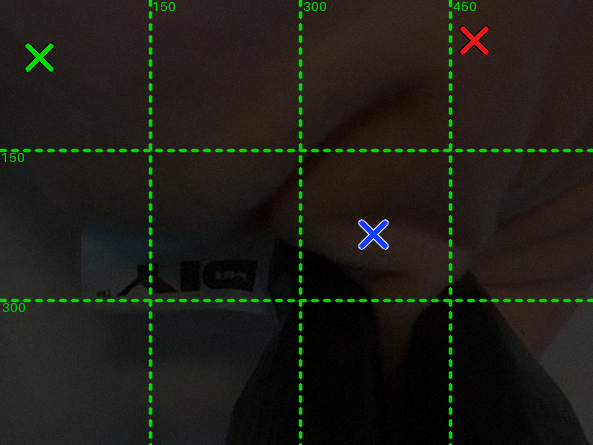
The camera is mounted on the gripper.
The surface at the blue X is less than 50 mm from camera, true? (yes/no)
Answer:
no
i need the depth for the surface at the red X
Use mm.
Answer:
59 mm
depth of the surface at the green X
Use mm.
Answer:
62 mm
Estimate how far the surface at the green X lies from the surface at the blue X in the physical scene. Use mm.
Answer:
38 mm
